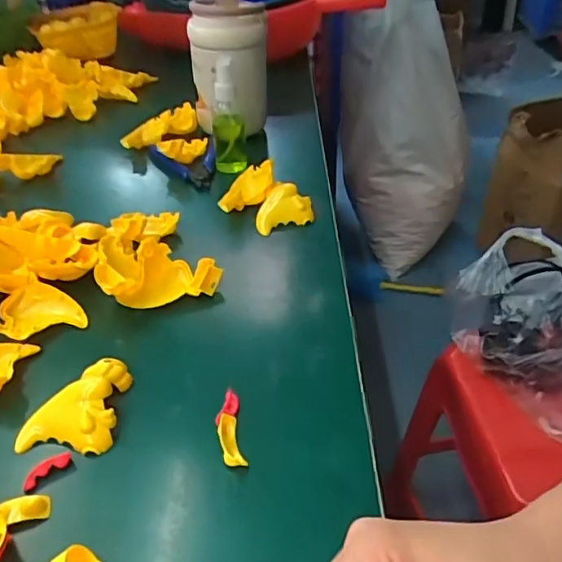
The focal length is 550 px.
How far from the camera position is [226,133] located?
608mm

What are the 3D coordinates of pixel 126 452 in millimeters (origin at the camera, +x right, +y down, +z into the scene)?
(-94, 104, 333)

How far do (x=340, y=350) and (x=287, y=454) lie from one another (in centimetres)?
10.0

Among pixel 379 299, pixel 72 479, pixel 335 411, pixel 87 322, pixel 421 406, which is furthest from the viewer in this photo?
pixel 379 299

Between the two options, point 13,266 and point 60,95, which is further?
point 60,95

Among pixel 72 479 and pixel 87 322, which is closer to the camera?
pixel 72 479

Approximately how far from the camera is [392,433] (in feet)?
4.76

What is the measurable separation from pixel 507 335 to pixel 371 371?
2.751 feet

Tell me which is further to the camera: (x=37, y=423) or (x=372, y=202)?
(x=372, y=202)

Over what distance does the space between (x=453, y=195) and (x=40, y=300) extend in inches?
55.14

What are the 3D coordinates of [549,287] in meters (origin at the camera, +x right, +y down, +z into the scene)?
(0.299, 0.008, 0.618)

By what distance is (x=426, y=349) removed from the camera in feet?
4.87

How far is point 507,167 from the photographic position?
1.44 m

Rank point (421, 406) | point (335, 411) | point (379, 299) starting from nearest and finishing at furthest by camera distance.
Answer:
point (335, 411)
point (421, 406)
point (379, 299)

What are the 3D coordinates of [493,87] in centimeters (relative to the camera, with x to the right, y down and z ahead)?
(100.9, -92.1, 262.7)

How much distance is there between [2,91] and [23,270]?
406 mm

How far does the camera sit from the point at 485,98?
8.443 ft

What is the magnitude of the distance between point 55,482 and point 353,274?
4.369ft

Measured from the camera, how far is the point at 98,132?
2.257 feet

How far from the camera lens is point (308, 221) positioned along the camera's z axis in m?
0.53

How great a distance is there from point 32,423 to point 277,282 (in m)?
0.22

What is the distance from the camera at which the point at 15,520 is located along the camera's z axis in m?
0.29

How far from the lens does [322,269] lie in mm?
482
